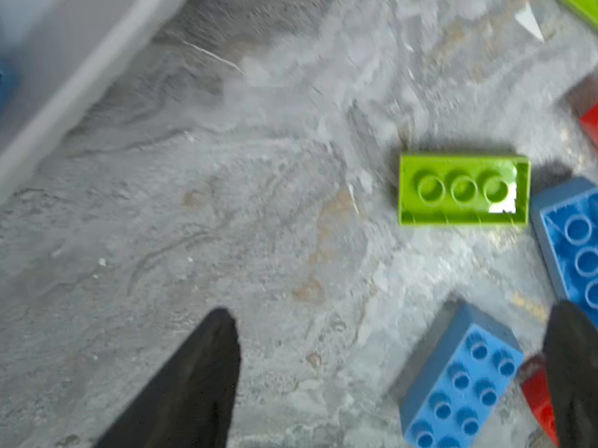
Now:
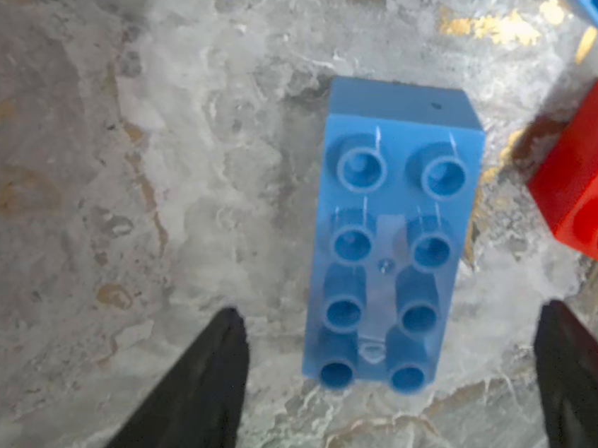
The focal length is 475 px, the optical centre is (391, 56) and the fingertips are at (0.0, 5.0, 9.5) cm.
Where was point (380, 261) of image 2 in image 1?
[467, 394]
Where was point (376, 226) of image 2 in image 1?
[470, 377]
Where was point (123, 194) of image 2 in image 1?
[350, 312]
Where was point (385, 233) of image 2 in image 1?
[471, 381]
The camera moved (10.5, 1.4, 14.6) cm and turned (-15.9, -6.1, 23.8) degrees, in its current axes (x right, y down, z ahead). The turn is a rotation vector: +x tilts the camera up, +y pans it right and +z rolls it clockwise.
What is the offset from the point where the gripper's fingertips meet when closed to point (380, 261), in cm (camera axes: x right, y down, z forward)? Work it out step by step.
In image 1: (467, 394)
Lens distortion: small
With the camera's turn undone = (467, 394) rotated by (15.9, 6.1, -23.8) degrees = (599, 175)
Shift in x = 599 − 380 = 219 px
Pixels from centre = 599 − 391 = 208 px
Depth = (focal length × move right − pixels from centre × move ahead) / shift = (475 × 10.5 − 208 × 14.6) / 219 = (4987.5 − 3036.8) / 219 = 1950.7 / 219 = 8.9 cm
Right of the camera ≈ -0.2 cm
Down from the camera ≈ 3.6 cm
From the fingertips = (right, down, depth) − fingertips = (-0.2, 3.6, 8.9) − (0.0, 5.0, 9.5) = (-0.2, -1.4, -0.6) cm
Between the fingers? maybe
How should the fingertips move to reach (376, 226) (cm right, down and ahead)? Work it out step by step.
In image 1: (470, 377)
Lens distortion: small
With the camera's turn undone = (470, 377) rotated by (15.9, 6.1, -23.8) degrees = (597, 161)
Shift in x = 597 − 376 = 221 px
Pixels from centre = 597 − 391 = 206 px
Depth = (focal length × move right − pixels from centre × move ahead) / shift = (475 × 10.5 − 206 × 14.6) / 221 = (4987.5 − 3007.6) / 221 = 1979.9 / 221 = 9.0 cm
Right of the camera ≈ -0.3 cm
Down from the camera ≈ 3.0 cm
From the fingertips = (right, down, depth) − fingertips = (-0.3, 3.0, 9.0) − (0.0, 5.0, 9.5) = (-0.3, -2.0, -0.5) cm
Between the fingers? no
